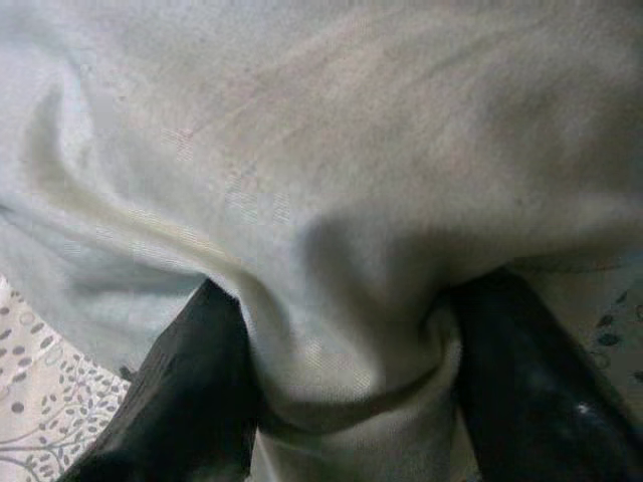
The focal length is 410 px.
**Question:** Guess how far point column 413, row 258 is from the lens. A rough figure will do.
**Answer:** 2 inches.

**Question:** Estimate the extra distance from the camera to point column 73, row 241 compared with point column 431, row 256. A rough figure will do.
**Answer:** 1 inch.

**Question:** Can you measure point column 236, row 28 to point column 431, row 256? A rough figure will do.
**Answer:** 2 inches.

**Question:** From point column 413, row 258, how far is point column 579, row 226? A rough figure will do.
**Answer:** 1 inch.

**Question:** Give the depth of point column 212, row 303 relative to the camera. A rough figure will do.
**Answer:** 3 inches.

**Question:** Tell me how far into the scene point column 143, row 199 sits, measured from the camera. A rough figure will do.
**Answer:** 3 inches.

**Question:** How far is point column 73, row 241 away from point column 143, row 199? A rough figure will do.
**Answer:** 1 inch.

